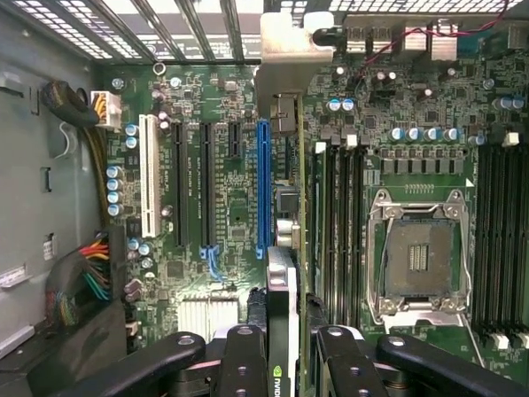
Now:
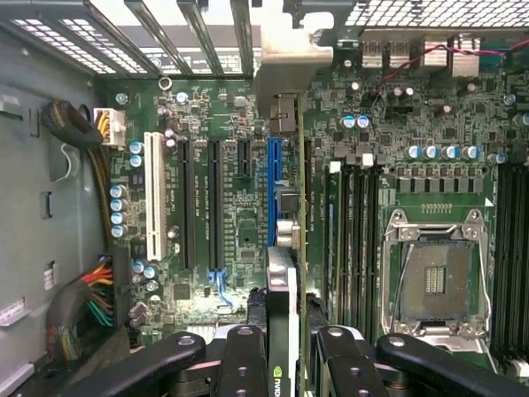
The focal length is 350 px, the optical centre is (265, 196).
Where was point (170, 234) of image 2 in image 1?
[164, 212]
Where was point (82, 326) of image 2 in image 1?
[80, 299]
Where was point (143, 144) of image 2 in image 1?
[138, 126]
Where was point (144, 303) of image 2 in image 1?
[140, 280]
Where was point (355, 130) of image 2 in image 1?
[341, 113]
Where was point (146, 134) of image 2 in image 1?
[141, 116]
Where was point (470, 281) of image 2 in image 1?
[452, 259]
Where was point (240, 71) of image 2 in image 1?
[231, 56]
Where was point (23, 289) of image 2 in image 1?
[24, 256]
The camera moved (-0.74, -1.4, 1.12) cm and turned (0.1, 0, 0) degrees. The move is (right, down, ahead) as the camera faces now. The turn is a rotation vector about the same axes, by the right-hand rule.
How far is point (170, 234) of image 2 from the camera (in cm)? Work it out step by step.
In image 1: (164, 212)
Lens distortion: small
Corrected for the turn = (164, 212) rotated by (-0.1, 0, 0) degrees = (164, 213)
Disparity in y = 213 - 234 = -21 px
Pixels from centre = 213 - 196 = 17 px
Depth = (focal length * move down - pixels from centre * move ahead) / disparity = (350 * (-1.4) - 17 * 1.12) / (-21) = (-490 - 19.04) / (-21) = -509.04 / (-21) = 24.2 cm
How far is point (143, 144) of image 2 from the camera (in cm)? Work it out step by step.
In image 1: (138, 126)
Lens distortion: small
Corrected for the turn = (138, 126) rotated by (-0.1, 0, 0) degrees = (138, 127)
Disparity in y = 127 - 144 = -17 px
Pixels from centre = 127 - 196 = -69 px
Depth = (focal length * move down - pixels from centre * move ahead) / disparity = (350 * (-1.4) - (-69) * 1.12) / (-17) = (-490 - (-77.28)) / (-17) = -412.72 / (-17) = 24.3 cm
